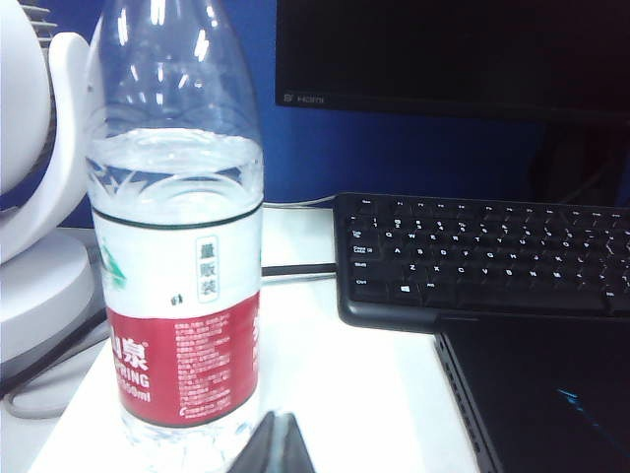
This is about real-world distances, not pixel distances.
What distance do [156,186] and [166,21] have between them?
5.3 centimetres

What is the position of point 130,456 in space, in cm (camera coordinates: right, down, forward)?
(-8.8, 10.0, 20.5)

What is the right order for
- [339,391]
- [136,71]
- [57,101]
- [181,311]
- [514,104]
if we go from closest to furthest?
[136,71]
[181,311]
[339,391]
[57,101]
[514,104]

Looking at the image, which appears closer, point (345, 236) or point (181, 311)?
point (181, 311)

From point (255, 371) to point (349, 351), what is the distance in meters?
0.101

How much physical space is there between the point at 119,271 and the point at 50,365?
0.666 ft

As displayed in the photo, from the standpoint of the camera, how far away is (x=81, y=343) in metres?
0.326

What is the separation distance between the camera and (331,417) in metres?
0.244

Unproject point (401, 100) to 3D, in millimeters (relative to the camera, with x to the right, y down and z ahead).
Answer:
(63, -112, 363)

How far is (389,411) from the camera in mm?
250

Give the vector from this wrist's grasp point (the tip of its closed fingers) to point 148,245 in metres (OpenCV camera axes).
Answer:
(-0.051, -0.035, 0.059)

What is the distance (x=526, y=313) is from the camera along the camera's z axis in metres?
0.322

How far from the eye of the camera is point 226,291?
171 millimetres

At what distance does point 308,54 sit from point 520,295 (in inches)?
9.48

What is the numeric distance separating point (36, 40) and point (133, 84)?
0.699ft

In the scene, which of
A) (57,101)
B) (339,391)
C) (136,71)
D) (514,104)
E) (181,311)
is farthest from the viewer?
(514,104)

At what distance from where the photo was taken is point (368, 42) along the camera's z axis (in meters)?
0.341

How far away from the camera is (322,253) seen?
42.4cm

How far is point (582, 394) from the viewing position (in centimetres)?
23.4

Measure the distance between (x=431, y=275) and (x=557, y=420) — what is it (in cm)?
13.9

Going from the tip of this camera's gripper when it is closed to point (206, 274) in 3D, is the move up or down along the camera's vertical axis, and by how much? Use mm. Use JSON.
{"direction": "up", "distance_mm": 25}

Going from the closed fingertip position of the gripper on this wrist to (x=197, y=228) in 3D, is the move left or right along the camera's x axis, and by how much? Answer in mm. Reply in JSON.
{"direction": "left", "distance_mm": 35}

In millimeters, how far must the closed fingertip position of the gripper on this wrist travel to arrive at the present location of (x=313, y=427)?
155

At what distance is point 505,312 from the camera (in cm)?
31.7

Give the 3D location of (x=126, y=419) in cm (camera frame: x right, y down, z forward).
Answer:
(-8.5, 7.9, 19.5)

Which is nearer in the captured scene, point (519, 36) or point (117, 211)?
point (117, 211)
